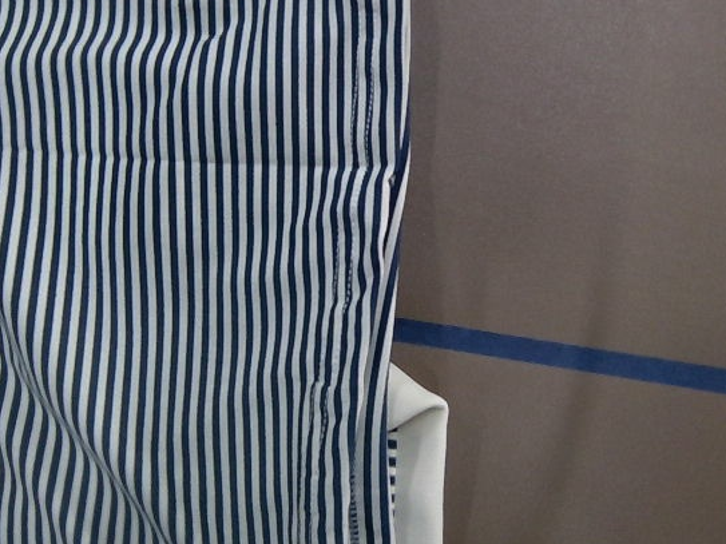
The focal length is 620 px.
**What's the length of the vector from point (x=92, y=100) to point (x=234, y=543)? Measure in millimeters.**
189 mm

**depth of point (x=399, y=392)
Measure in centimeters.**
23.5 cm

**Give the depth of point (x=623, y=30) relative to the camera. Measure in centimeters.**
24.6 cm

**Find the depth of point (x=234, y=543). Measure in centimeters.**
24.9 cm

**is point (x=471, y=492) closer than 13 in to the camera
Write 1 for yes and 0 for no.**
1

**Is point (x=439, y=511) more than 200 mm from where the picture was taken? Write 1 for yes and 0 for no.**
1

